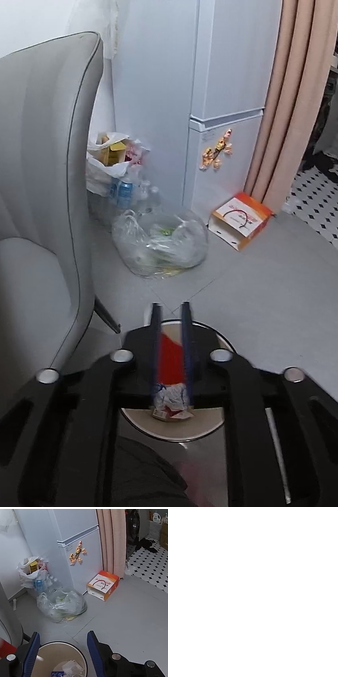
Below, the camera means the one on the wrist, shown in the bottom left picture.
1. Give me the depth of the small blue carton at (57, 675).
Around 54.6cm.
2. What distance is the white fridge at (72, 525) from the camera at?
Somewhere near 74.8cm.
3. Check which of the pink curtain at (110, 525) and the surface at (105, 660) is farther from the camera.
Farther: the pink curtain at (110, 525)
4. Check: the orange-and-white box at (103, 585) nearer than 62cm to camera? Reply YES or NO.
NO
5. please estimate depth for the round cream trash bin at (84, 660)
The camera is 39.7cm from the round cream trash bin at (84, 660).
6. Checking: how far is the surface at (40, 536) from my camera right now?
Roughly 83.5cm.
